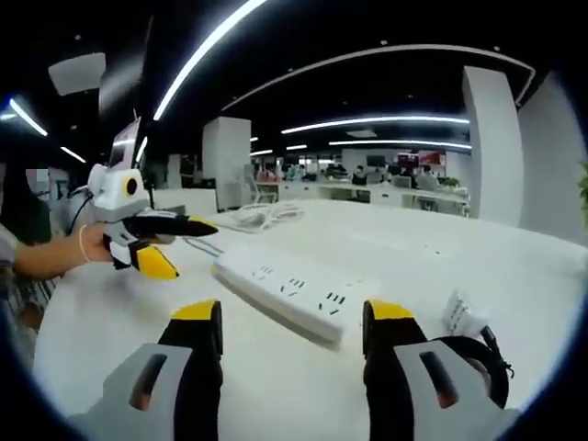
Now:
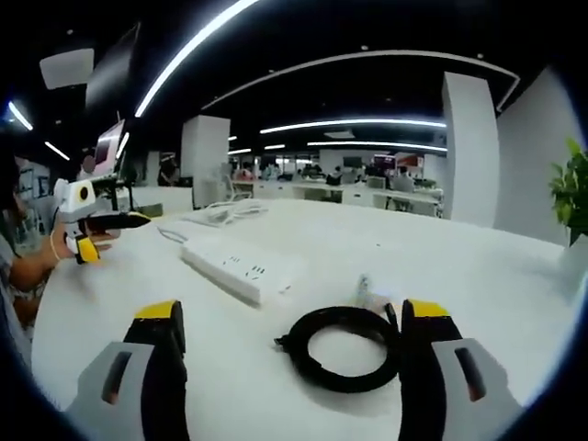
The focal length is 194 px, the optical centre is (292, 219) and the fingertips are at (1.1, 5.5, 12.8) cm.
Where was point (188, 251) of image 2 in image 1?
[228, 268]
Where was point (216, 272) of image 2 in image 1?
[270, 300]
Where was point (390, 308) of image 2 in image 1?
[487, 331]
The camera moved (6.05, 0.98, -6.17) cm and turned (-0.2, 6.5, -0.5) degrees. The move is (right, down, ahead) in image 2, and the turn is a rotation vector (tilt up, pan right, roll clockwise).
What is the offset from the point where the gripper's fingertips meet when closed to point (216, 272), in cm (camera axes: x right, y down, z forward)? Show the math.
Match in image 1: (270, 300)
Lens distortion: too large to triangulate
Estimated depth ≈ 24.2 cm
Right of the camera ≈ -10.3 cm
Down from the camera ≈ 7.2 cm
Offset = (right, down, depth) - fingertips = (-10.3, 7.2, 24.2) - (1.1, 5.5, 12.8) = (-11.4, 1.7, 11.4) cm
Between the fingers? no
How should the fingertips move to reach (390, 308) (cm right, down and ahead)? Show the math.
Match in image 1: (487, 331)
Lens distortion: too large to triangulate
Estimated depth ≈ 15.7 cm
Right of the camera ≈ 9.4 cm
Down from the camera ≈ 8.6 cm
Offset = (right, down, depth) - fingertips = (9.4, 8.6, 15.7) - (1.1, 5.5, 12.8) = (8.3, 3.1, 2.9) cm
Between the fingers? no
